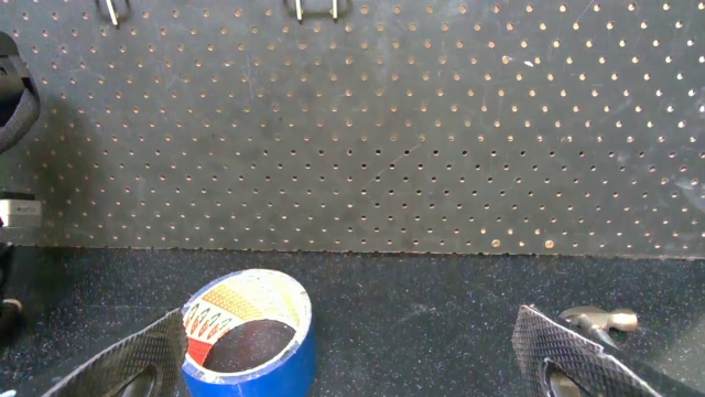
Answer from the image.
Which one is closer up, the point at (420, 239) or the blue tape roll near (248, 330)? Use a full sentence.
Between the point at (420, 239) and the blue tape roll near (248, 330), the one more in the foreground is the blue tape roll near (248, 330).
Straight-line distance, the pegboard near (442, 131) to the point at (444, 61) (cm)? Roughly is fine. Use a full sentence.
In the real scene, the pegboard near (442, 131) and the point at (444, 61) are separated by 6 cm, point to point.
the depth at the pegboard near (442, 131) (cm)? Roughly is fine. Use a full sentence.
The z-distance from the camera to the pegboard near (442, 131) is 31 cm.
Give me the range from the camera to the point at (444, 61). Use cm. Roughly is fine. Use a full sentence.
In camera coordinates, the point at (444, 61) has a depth of 29 cm.
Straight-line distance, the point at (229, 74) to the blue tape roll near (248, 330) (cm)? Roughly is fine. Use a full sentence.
Measured in 3D, the distance from the point at (229, 74) to the blue tape roll near (248, 330) is 22 cm.
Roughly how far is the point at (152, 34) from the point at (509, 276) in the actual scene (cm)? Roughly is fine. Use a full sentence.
Measured in 3D, the distance from the point at (152, 34) to the point at (509, 276) is 38 cm.
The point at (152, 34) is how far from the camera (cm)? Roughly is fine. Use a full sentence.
The camera is separated from the point at (152, 34) by 31 cm.
